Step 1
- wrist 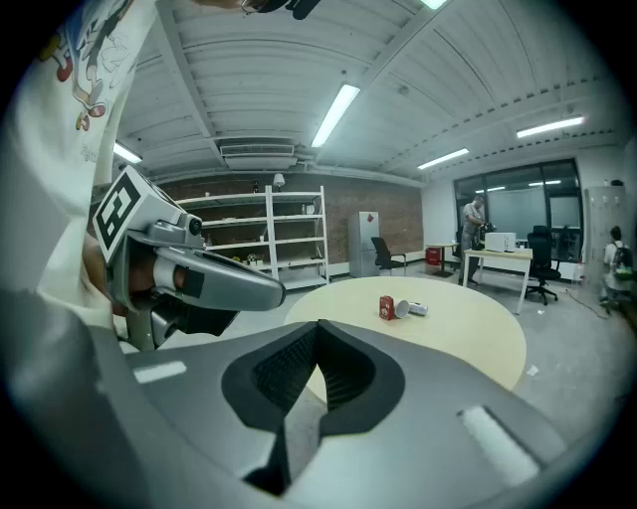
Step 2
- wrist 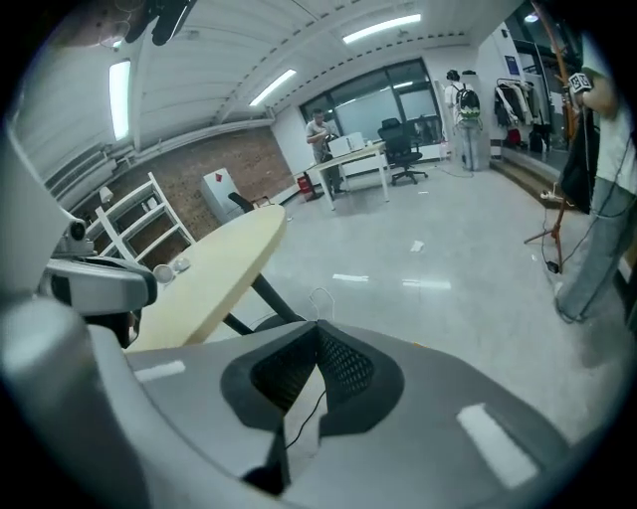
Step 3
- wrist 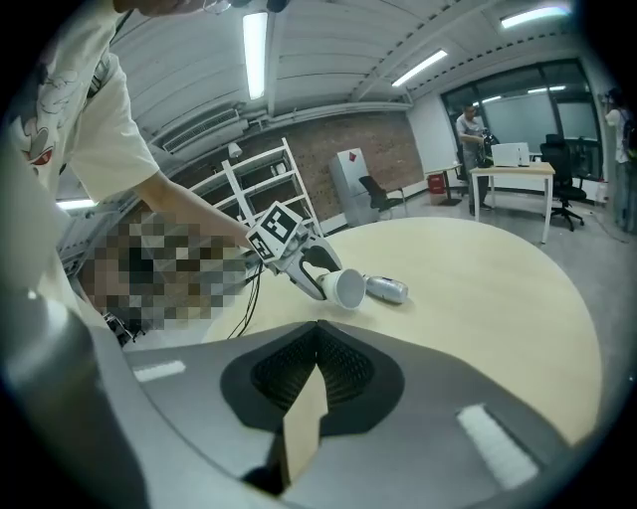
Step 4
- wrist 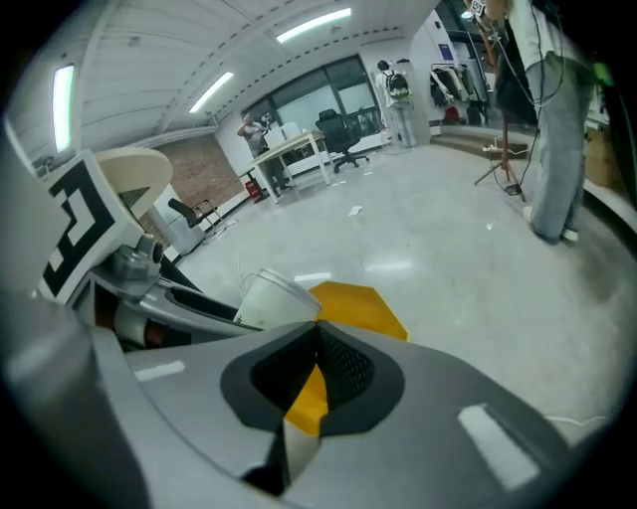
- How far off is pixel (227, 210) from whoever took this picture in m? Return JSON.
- {"answer_m": 3.81}
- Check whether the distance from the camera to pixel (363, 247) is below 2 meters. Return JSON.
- {"answer": true}
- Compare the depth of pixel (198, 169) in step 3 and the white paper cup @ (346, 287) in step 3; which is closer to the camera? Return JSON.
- {"answer": "white paper cup @ (346, 287) in step 3"}
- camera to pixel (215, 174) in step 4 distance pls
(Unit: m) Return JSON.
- {"answer_m": 3.49}
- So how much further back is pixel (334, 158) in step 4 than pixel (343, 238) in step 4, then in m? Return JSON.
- {"answer_m": 2.61}
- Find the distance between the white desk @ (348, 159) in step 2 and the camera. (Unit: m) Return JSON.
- {"answer_m": 1.73}
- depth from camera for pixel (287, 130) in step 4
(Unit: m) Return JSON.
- {"answer_m": 1.70}
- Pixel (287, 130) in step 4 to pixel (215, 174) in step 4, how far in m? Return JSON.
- {"answer_m": 3.12}
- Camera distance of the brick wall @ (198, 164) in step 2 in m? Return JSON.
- {"answer_m": 2.43}
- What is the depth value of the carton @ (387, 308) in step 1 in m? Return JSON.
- {"answer_m": 0.51}
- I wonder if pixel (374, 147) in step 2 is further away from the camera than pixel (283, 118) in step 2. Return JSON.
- {"answer": false}
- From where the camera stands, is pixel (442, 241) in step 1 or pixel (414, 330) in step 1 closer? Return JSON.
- {"answer": "pixel (414, 330) in step 1"}
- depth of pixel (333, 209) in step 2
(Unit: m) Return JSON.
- {"answer_m": 2.38}
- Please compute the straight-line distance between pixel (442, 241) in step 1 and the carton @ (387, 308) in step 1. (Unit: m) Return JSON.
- {"answer_m": 4.90}
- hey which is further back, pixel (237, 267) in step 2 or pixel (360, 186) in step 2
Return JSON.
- {"answer": "pixel (360, 186) in step 2"}
